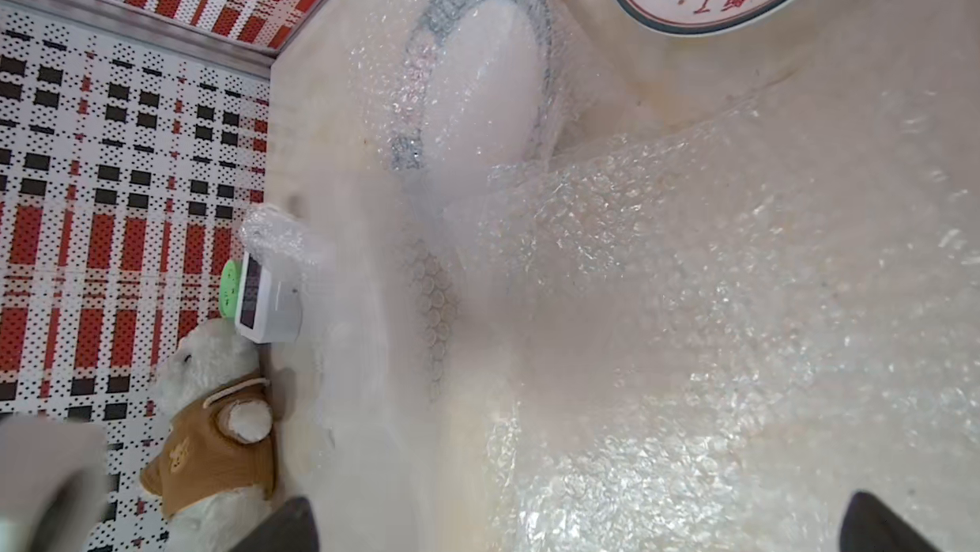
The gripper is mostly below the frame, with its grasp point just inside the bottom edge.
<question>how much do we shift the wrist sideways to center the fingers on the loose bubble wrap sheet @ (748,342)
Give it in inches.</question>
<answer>3.3 to the right</answer>
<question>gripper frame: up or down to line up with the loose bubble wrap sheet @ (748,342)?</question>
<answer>down</answer>
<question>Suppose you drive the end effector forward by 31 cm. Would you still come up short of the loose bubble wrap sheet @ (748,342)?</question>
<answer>nope</answer>
